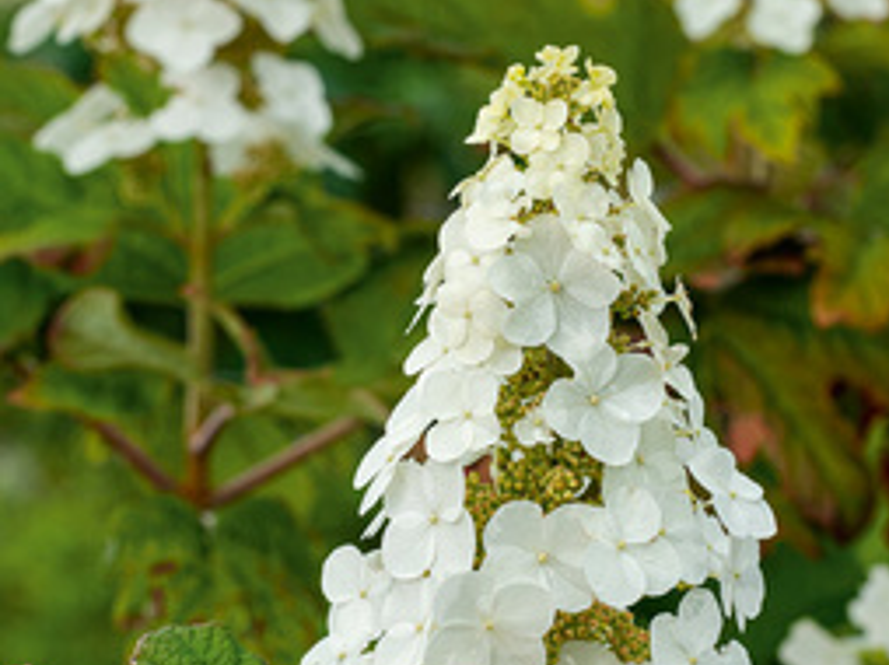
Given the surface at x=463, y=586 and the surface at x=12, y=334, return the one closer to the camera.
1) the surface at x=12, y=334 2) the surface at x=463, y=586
2
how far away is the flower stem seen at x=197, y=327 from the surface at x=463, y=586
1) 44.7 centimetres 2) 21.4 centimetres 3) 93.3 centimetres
1
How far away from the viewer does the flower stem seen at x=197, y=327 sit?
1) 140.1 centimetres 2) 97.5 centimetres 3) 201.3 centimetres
2
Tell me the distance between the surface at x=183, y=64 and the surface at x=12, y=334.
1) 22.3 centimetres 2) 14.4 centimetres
2
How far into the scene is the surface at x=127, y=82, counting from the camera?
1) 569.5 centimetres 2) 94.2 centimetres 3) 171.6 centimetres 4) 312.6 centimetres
2
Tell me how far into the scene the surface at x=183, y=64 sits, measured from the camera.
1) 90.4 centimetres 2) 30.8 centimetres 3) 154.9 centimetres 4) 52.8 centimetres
1
